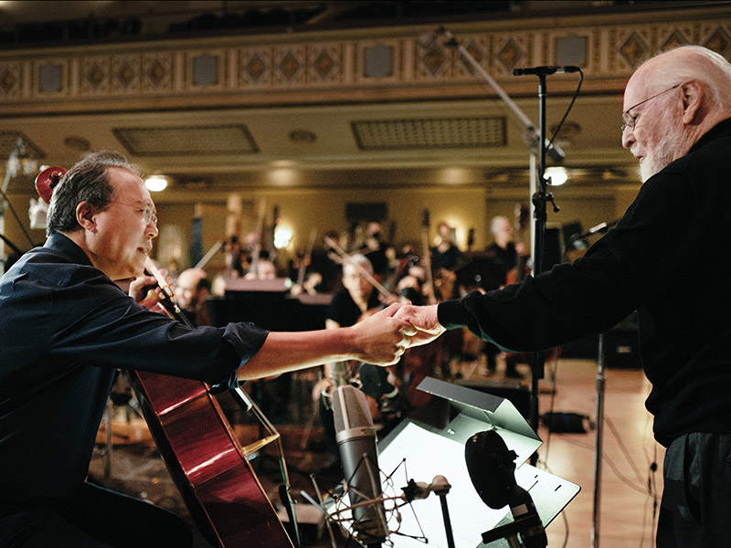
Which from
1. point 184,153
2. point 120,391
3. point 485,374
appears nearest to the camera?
point 120,391

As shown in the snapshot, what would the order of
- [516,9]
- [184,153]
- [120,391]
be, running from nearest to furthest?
1. [120,391]
2. [516,9]
3. [184,153]

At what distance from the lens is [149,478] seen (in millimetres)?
3997

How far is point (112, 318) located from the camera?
55.6 inches

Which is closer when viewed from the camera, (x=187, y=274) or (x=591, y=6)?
(x=187, y=274)

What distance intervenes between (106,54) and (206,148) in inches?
92.1

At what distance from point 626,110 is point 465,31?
8.45m

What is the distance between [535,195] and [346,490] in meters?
1.91

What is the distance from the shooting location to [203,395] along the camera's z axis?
209 centimetres

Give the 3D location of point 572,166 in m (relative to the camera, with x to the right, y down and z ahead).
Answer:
(3.66, -1.90, 10.30)

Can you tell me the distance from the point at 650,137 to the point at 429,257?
18.2ft

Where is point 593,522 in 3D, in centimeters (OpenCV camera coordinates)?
(106, 116, 271)

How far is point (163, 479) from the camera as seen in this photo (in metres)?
3.96

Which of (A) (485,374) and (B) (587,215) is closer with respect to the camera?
(A) (485,374)

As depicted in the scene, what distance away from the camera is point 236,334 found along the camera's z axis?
1.46m

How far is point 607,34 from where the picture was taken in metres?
8.94

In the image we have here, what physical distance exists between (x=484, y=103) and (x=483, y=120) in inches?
19.9

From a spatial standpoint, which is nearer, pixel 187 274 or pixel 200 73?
pixel 187 274

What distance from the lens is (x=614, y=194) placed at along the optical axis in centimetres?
1204

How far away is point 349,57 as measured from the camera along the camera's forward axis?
384 inches

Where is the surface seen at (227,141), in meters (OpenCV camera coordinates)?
(-2.64, -2.54, 11.17)

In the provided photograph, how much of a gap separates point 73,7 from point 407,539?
43.2ft

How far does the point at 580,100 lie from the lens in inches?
364
